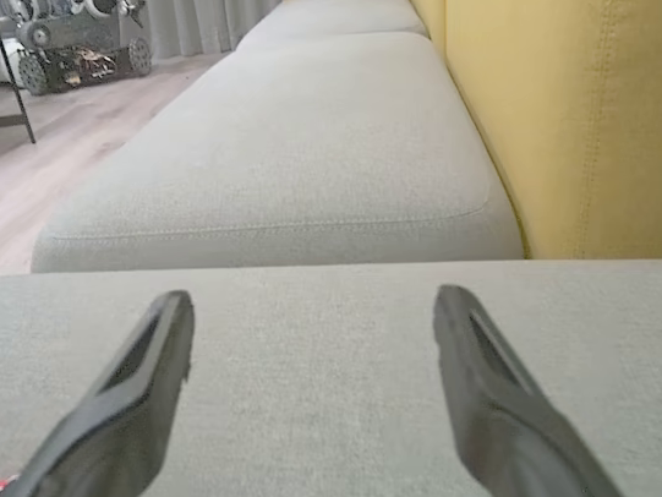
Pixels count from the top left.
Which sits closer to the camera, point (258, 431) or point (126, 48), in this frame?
point (258, 431)
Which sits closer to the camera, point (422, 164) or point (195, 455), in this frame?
point (195, 455)
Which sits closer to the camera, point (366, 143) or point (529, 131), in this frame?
point (529, 131)
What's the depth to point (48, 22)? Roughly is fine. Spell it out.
three hundred seventeen centimetres
